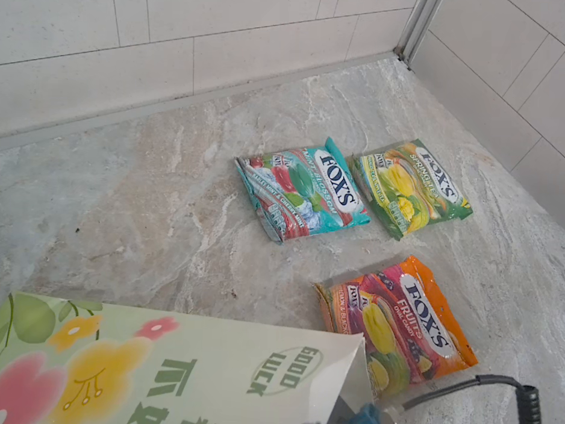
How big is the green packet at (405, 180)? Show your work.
Physical span ≈ 12.1 cm
Opposite edges: (387, 148), (431, 224)
Span in the image = √((431 - 387)² + (224 - 148)²) = 88 px
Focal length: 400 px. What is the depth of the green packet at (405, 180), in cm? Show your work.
Depth = focal length · physical span / span in the image = 400 · 12.1 / 88 = 55.0 cm
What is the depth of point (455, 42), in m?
0.778
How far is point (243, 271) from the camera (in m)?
0.457
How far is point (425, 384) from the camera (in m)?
0.442
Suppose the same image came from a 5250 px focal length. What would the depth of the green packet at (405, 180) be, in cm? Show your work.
Depth = focal length · physical span / span in the image = 5250 · 12.1 / 88 = 721.9 cm
